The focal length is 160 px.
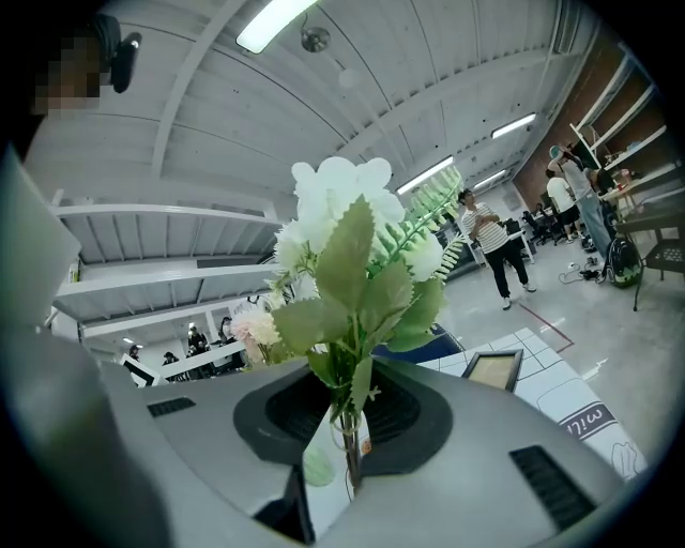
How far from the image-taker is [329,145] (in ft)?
5.98

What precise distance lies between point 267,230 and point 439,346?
1534mm

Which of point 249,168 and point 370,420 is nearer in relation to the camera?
point 370,420

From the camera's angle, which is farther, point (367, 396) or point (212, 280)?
point (212, 280)

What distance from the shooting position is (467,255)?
4678 millimetres

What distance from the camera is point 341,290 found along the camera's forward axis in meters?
0.08

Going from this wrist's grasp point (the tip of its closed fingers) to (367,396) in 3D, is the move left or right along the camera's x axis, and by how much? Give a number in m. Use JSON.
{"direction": "right", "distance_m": 0.020}

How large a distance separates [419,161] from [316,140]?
2139 millimetres

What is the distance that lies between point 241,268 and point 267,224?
0.54m

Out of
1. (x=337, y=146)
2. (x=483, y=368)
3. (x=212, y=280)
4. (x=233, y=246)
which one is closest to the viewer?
(x=483, y=368)

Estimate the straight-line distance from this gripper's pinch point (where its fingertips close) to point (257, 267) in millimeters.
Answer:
1082

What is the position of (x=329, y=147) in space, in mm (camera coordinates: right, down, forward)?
(-223, -1741, 1857)

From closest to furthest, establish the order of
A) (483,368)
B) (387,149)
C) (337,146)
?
(483,368) → (337,146) → (387,149)

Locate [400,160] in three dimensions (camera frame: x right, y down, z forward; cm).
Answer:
(90.4, -188.6, 224.4)

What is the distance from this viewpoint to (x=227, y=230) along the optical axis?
44.20 inches

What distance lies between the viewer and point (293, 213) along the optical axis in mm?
2426

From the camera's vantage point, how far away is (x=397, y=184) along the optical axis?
3312 millimetres

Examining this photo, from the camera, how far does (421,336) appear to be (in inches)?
4.01

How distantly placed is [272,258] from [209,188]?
1225mm

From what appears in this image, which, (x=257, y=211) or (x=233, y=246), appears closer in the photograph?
(x=233, y=246)

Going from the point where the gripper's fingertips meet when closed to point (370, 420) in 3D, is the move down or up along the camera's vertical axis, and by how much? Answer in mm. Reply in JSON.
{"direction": "down", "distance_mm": 39}

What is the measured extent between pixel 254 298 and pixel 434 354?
163.1cm

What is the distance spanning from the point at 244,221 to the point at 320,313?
1.33 meters

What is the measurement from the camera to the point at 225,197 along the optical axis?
157.4 cm

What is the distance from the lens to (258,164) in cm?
164.9

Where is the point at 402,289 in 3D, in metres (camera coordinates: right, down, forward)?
(0.031, 0.008, 0.085)

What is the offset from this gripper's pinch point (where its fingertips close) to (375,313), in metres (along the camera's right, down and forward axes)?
(0.023, -0.033, -0.022)
